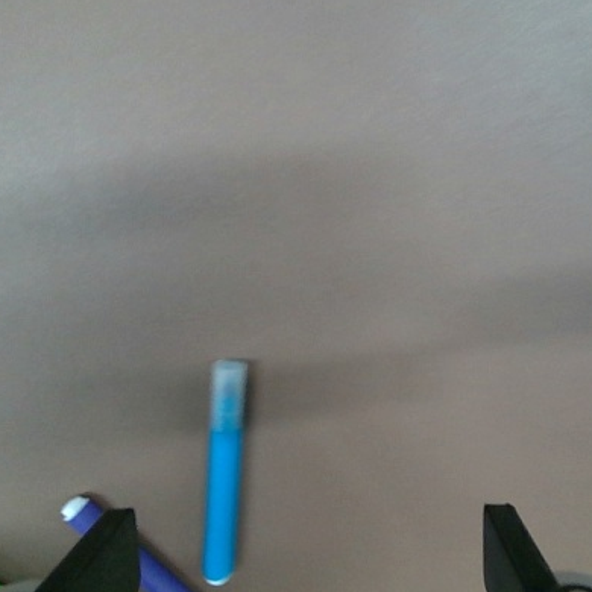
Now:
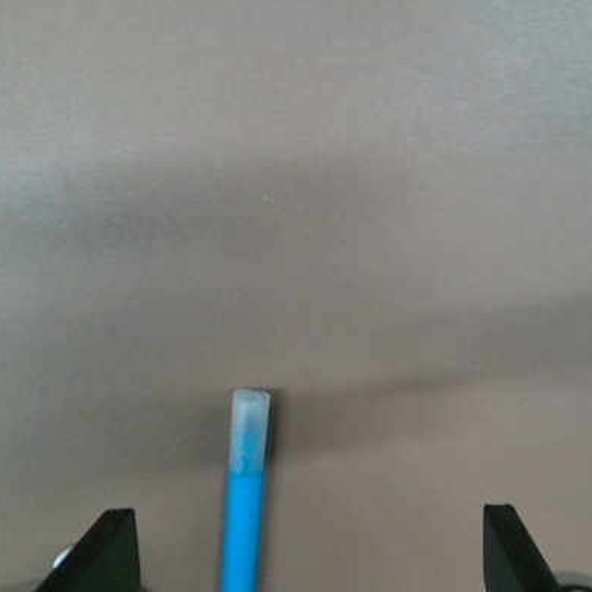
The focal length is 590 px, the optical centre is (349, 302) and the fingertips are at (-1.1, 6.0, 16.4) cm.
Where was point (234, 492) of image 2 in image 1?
[216, 449]
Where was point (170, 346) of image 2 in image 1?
[163, 322]
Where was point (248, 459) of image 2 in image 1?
[227, 420]
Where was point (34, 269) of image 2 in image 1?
[43, 257]
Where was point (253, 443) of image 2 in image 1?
[232, 406]
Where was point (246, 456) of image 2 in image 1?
[226, 417]
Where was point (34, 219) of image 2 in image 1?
[43, 214]
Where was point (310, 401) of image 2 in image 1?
[293, 369]
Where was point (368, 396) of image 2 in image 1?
[350, 364]
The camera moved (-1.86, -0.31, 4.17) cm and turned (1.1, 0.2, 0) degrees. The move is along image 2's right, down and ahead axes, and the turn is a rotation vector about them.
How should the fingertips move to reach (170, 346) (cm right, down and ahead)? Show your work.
In image 1: (163, 322)
Lens distortion: small
Corrected for the turn = (163, 322) rotated by (-1.1, -0.2, 0) degrees = (161, 333)
Shift in y = 333 − 346 = -13 px
Pixels from centre = 333 − 302 = 31 px
Depth = (focal length × move down − pixels from centre × move ahead) ÷ shift = (590 × (-0.31) − 31 × 4.17) ÷ (-13) = (-182.9 − 129.27) ÷ (-13) = -312.17 ÷ (-13) = 24.0 cm
Right of the camera = (x − centre x) × depth ÷ focal length = (170 − 349) × 24.0 ÷ 590 = -7.3 cm
Down from the camera = (y − centre y) × depth ÷ focal length = (346 − 302) × 24.0 ÷ 590 = 1.8 cm
From the fingertips = (right, down, depth) − fingertips = (-7.3, 1.8, 24.0) − (-1.1, 6.0, 16.4) = (-6.2, -4.2, 7.6) cm
Between the fingers? no
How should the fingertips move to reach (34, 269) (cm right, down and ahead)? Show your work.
In image 1: (43, 257)
Lens distortion: small
Corrected for the turn = (43, 257) rotated by (-1.1, -0.2, 0) degrees = (41, 268)
Shift in x = 41 − 34 = 7 px, too small to triangulate
Depth by eye ≈ 24.1 cm
Right of the camera = (x − centre x) × depth ÷ focal length = (34 − 349) × 24.1 ÷ 590 = -12.9 cm
Down from the camera = (y − centre y) × depth ÷ focal length = (269 − 302) × 24.1 ÷ 590 = -1.3 cm
From the fingertips = (right, down, depth) − fingertips = (-12.9, -1.3, 24.1) − (-1.1, 6.0, 16.4) = (-11.8, -7.3, 7.7) cm
Between the fingers? no
